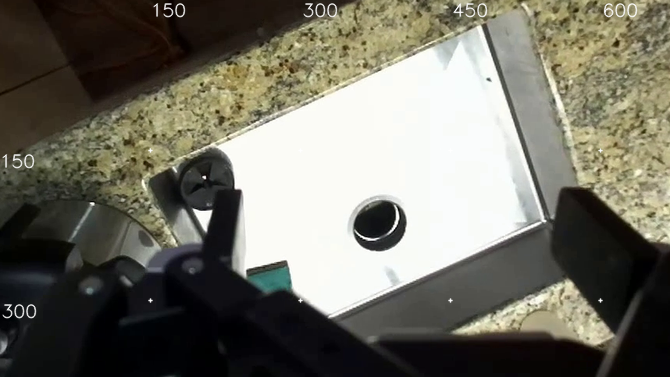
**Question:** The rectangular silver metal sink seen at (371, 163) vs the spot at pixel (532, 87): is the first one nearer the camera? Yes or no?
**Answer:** no

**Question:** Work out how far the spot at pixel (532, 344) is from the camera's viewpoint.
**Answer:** 0.100 meters

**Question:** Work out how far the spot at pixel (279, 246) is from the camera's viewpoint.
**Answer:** 0.925 meters

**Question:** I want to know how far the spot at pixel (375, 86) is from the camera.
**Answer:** 0.873 meters

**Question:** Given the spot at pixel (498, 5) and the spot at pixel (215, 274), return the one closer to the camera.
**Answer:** the spot at pixel (215, 274)

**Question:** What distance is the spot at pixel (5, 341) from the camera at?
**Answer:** 0.441 meters

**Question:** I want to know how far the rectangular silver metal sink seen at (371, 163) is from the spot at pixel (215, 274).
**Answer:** 0.807 meters

